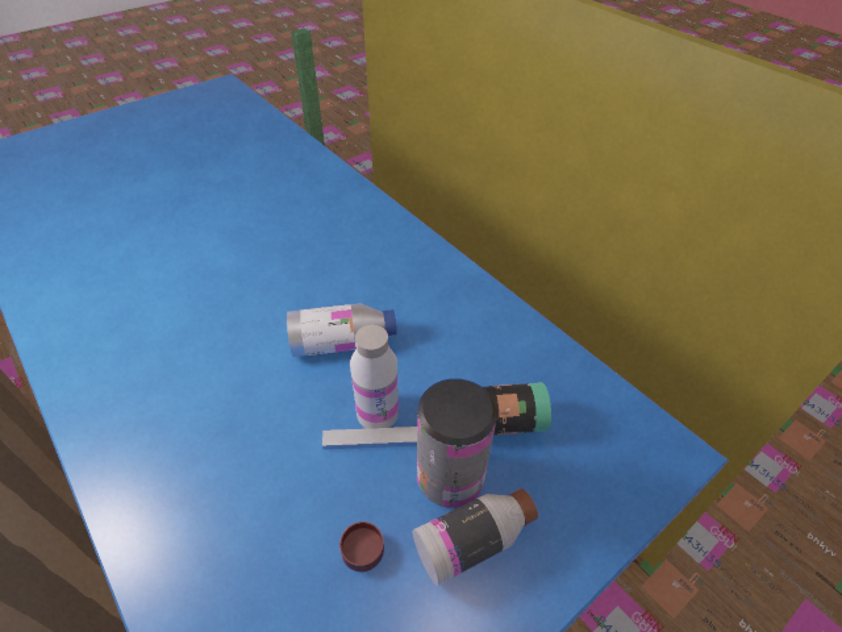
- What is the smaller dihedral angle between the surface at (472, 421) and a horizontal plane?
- 0°.
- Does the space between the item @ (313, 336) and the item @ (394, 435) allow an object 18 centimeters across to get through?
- No.
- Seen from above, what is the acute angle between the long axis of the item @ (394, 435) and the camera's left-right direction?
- 3°.
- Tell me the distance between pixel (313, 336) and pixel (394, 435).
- 14 centimeters.
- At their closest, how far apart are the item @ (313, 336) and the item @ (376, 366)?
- 5 centimeters.
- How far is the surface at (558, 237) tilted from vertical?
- 0°.
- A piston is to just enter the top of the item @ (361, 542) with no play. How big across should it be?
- 4 centimeters.
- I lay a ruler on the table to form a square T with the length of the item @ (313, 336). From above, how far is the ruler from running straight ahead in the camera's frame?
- 10°.
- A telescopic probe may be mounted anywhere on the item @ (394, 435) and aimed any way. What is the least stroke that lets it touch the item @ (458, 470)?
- 1 centimeter.
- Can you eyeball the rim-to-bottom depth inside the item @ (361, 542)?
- 1 centimeter.
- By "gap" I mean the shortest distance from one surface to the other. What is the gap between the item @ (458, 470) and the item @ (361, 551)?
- 6 centimeters.
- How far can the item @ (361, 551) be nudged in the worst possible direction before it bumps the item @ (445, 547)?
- 3 centimeters.
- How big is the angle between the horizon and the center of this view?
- 47°.
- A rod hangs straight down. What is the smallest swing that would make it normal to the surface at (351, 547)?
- 1°.
